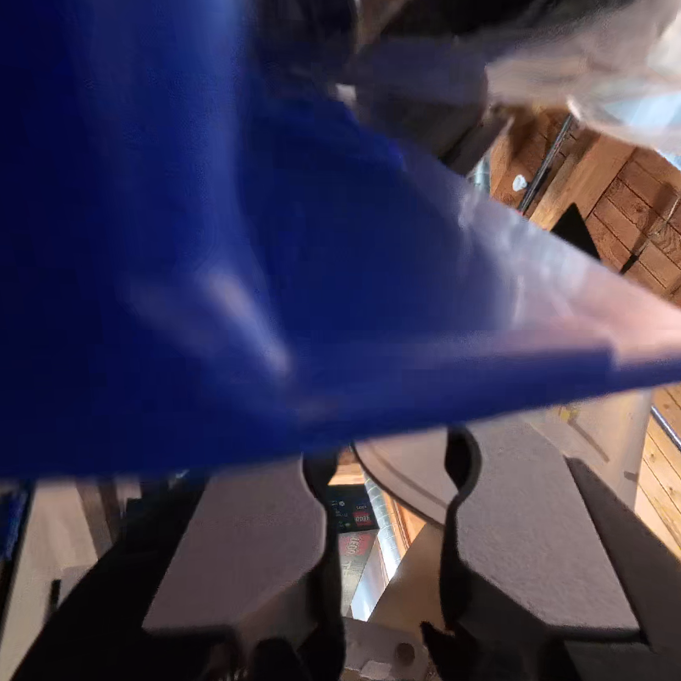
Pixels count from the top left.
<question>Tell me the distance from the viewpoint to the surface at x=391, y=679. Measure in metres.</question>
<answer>About 0.176 m.</answer>
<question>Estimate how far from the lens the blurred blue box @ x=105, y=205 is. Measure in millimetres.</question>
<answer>About 27 mm.</answer>
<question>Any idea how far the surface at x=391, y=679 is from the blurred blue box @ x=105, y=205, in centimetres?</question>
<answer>About 22.0 cm.</answer>
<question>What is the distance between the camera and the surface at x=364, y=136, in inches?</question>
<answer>About 3.0 in.</answer>
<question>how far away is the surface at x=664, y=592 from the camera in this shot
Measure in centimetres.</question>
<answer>About 5.6 cm.</answer>
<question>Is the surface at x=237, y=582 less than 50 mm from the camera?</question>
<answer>No.</answer>
